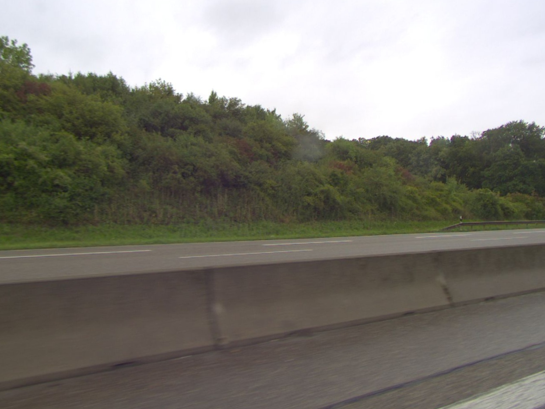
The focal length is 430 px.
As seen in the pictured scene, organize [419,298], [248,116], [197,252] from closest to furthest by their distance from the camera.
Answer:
[419,298] → [197,252] → [248,116]

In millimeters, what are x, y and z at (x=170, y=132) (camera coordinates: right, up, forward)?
(-9087, 6166, 37720)

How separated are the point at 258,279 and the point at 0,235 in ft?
67.6

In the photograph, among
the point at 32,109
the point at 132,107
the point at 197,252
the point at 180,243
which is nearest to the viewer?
the point at 197,252

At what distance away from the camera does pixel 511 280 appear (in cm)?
801

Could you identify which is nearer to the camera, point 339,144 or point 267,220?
point 267,220

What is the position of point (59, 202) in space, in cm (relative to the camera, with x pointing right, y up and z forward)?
(-1179, 7, 2263)

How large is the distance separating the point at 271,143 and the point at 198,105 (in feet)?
28.1

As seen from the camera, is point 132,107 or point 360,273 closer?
point 360,273

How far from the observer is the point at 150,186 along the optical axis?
2942 cm

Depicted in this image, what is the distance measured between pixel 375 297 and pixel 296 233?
72.9 feet

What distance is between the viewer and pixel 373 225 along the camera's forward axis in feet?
123

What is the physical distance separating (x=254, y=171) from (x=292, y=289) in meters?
29.8

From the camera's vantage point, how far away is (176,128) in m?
37.4

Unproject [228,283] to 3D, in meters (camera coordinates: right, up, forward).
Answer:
(-0.48, -0.83, 4.69)

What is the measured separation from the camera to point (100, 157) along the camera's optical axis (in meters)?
25.4

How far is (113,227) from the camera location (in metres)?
24.3

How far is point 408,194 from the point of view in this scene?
4481 cm

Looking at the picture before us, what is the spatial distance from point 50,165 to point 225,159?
42.3 ft

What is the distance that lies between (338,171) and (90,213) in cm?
2290

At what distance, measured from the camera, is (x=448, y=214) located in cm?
4606

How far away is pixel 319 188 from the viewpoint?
1440 inches

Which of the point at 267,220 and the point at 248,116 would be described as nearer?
the point at 267,220
